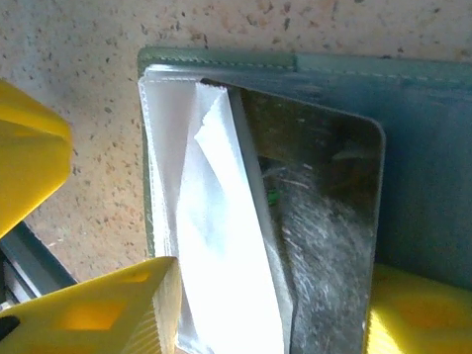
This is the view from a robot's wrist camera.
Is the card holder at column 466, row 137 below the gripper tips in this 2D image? no
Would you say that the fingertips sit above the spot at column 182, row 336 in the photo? yes
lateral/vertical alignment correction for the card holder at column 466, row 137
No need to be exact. right: 0.04 m and up: 0.04 m
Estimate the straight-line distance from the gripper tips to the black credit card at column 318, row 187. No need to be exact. approx. 0.03 m
